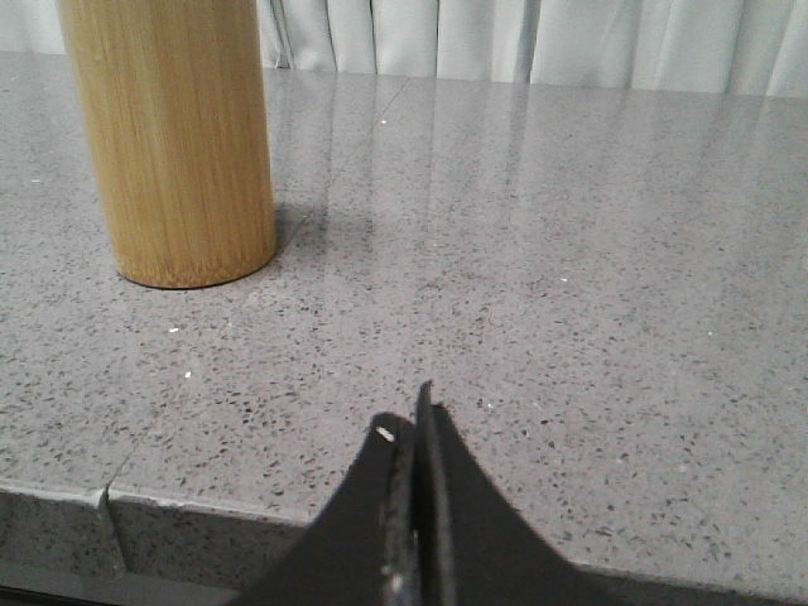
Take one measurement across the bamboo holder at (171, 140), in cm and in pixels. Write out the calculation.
Actual span ≈ 7.6 cm
Opposite edges: (89, 147), (266, 131)
Span in the image = √((266 − 89)² + (147 − 131)²) = 178 px
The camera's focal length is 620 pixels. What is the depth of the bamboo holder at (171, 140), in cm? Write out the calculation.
Depth = focal length × actual span ÷ span in the image = 620 × 7.6 ÷ 178 = 26.5 cm
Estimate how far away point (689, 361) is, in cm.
25.5
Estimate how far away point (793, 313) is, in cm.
29.0
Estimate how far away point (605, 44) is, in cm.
69.1
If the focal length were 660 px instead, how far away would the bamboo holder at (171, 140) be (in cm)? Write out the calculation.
Depth = focal length × actual span ÷ span in the image = 660 × 7.6 ÷ 178 = 28.2 cm
